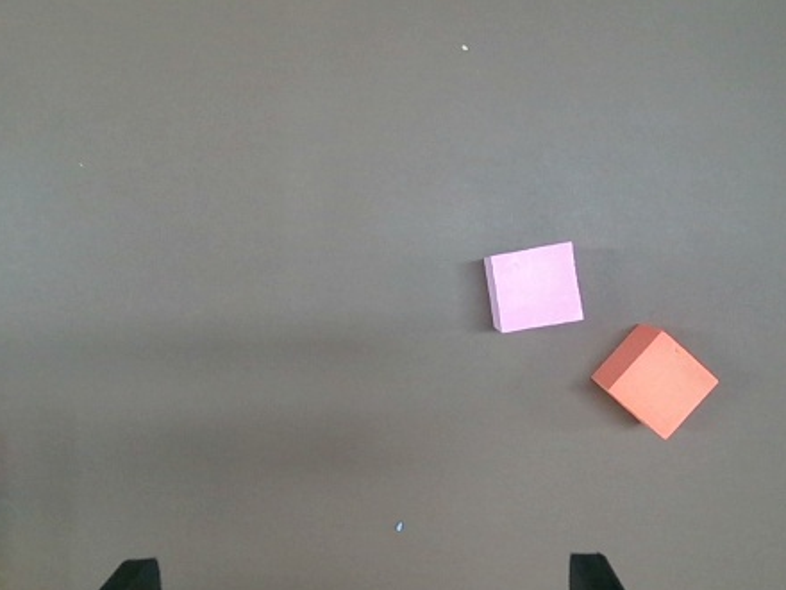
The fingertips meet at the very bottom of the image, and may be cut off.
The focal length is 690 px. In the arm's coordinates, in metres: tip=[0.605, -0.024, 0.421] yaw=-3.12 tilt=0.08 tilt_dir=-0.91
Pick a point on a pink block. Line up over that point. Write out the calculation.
Pink block: pixel (533, 285)
Where the gripper would land: (419, 360)
Error right in the picture ≈ 0.089 m
Error up in the picture ≈ 0.063 m
Picture right, in the arm's axes = (cos(yaw), sin(yaw)) = (cos(-3.12), sin(-3.12)) = (-1.000, -0.022)
Picture up, in the arm's axes = (-sin(yaw), cos(yaw)) = (0.022, -1.000)
Move = error right * picture right + error up * picture up = 0.089 * (-1.000, -0.022) + 0.063 * (0.022, -1.000) = (-0.088, -0.065) m
New position = tip + move = (0.605, -0.024) + (-0.088, -0.065) = (0.517, -0.089) m
Distance to move = sqrt((-0.088)^2 + (-0.065)^2) = 0.109 m
Already lined up (within 0.02 m)? 0.109 >= 0.02, so no
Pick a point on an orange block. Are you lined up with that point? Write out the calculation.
Orange block: pixel (660, 383)
Where the gripper would land: (419, 360)
Error right in the picture ≈ 0.185 m
Error up in the picture ≈ -0.013 m
Picture right, in the arm's axes = (cos(yaw), sin(yaw)) = (cos(-3.12), sin(-3.12)) = (-1.000, -0.022)
Picture up, in the arm's axes = (-sin(yaw), cos(yaw)) = (0.022, -1.000)
Move = error right * picture right + error up * picture up = 0.185 * (-1.000, -0.022) + (-0.013) * (0.022, -1.000) = (-0.185, 0.009) m
New position = tip + move = (0.605, -0.024) + (-0.185, 0.009) = (0.420, -0.015) m
Distance to move = sqrt((-0.185)^2 + 0.009^2) = 0.185 m
Lined up (within 0.02 m)? 0.185 >= 0.02, so no
